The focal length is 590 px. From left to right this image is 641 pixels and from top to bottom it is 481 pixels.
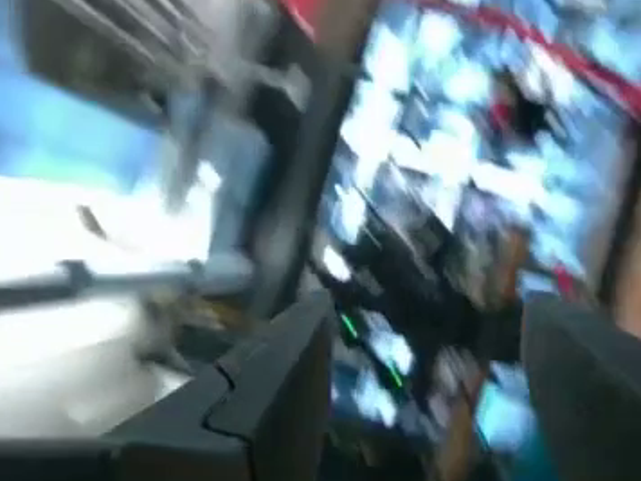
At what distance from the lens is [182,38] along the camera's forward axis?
13.136 ft

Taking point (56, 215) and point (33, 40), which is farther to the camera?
point (56, 215)

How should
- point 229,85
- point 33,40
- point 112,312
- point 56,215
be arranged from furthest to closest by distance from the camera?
1. point 229,85
2. point 112,312
3. point 56,215
4. point 33,40

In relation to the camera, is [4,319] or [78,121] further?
[78,121]

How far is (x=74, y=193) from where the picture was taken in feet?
11.98

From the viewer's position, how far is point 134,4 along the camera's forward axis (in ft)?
12.03

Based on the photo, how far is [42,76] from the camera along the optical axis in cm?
331.4

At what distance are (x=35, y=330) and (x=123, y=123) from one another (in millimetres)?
1348

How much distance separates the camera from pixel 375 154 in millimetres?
3888

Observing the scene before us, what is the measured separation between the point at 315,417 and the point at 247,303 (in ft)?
13.51

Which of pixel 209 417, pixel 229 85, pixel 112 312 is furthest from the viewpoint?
pixel 229 85

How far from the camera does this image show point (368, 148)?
390.2 centimetres

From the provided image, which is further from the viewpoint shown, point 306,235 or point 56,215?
point 306,235

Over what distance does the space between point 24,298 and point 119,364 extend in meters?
0.85

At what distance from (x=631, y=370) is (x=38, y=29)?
368.6 cm

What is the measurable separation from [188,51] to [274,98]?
65.1 cm

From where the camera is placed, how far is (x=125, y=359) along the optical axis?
3.94 metres

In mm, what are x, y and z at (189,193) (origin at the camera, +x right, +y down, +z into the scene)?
(-892, -330, 4185)

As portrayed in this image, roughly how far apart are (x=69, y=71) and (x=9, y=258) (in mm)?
1094

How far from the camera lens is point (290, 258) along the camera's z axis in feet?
13.34

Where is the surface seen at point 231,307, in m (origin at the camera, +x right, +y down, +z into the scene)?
(-0.606, 0.461, 4.194)

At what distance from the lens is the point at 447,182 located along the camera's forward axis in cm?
369.5

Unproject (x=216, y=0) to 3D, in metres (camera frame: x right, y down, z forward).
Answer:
(-0.706, -1.661, 4.091)
